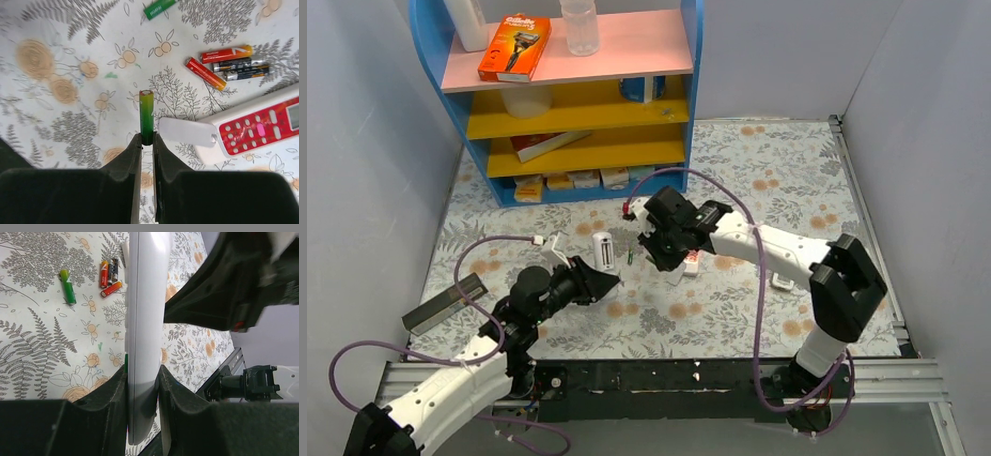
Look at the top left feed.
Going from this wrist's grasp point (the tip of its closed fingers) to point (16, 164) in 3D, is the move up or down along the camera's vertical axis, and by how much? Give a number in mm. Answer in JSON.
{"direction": "down", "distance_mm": 51}

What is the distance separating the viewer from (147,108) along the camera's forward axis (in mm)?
126

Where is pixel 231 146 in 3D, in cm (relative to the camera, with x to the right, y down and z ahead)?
(8.6, 3.4, 19.1)

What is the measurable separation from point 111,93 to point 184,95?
77 mm

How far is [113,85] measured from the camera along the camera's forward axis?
7.55 inches

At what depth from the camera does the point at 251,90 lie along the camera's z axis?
0.183 metres

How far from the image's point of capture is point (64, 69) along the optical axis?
0.189 m

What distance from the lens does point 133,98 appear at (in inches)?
7.73

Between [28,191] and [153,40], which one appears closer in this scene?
[28,191]

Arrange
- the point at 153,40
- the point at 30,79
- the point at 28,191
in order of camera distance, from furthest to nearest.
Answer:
the point at 30,79
the point at 153,40
the point at 28,191

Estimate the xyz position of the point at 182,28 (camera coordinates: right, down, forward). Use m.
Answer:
(0.030, -0.078, 0.165)

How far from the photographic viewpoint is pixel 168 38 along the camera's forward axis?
16.9cm

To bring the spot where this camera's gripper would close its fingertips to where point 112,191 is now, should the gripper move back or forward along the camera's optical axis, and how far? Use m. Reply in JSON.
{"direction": "back", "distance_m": 0.111}

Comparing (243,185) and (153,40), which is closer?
(243,185)

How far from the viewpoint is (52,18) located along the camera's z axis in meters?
0.170

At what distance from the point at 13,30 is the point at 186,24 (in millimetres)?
165

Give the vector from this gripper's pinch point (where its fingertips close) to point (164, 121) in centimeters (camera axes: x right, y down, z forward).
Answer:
(1.8, -1.1, 5.0)

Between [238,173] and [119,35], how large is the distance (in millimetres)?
168

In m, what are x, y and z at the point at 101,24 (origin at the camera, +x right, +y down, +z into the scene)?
(-0.044, -0.082, 0.169)

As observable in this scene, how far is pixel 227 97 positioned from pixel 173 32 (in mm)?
84

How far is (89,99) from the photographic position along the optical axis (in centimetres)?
20.1

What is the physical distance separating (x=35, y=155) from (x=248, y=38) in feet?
0.920

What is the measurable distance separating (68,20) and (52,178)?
0.178 m

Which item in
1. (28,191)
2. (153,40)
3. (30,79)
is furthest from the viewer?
(30,79)

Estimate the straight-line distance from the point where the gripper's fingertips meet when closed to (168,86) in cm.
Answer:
6.4

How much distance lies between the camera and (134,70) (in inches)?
7.24

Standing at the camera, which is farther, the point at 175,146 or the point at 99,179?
the point at 175,146
